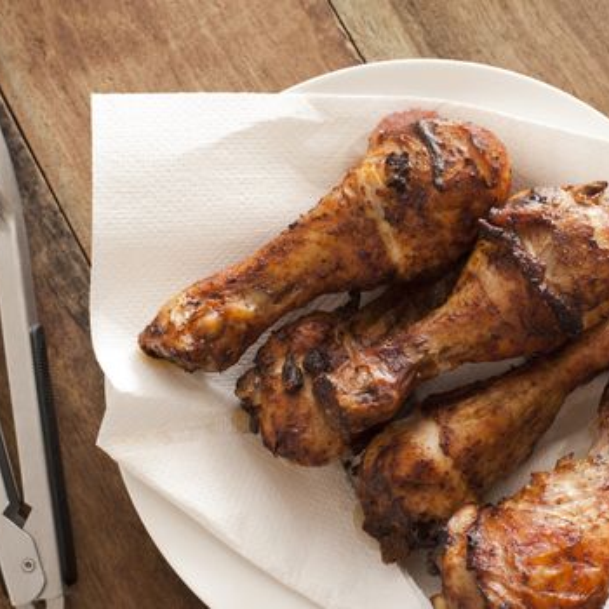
> What's the end-to-end length of the grilled chicken drumstick seen at column 345, row 237?
Options: 135 mm | 257 mm
135 mm
> Depth of the grilled chicken drumstick seen at column 345, row 237 from the viewer?
Options: 583 mm | 1743 mm | 1008 mm | 3015 mm
583 mm
